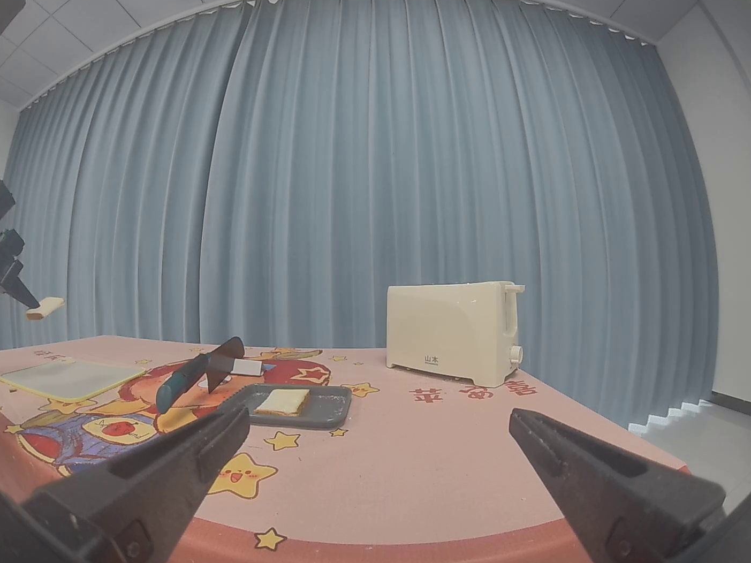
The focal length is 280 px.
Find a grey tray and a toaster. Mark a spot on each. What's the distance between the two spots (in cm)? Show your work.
Grey tray: pixel (326, 408), depth ≈ 33.2 cm
Toaster: pixel (458, 331), depth ≈ 42.8 cm
Gap across the image ≈ 20.9 cm
Depth gap = 42.8 − 33.2 = 9.6 cm
Distance = √(gap across the image² + depth gap²) = √(20.9² + 9.6²) = 23.0 cm
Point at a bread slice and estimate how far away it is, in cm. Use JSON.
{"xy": [283, 402], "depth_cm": 32.6}
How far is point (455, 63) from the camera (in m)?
1.278
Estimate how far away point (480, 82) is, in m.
1.271
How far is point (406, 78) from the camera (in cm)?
127.5
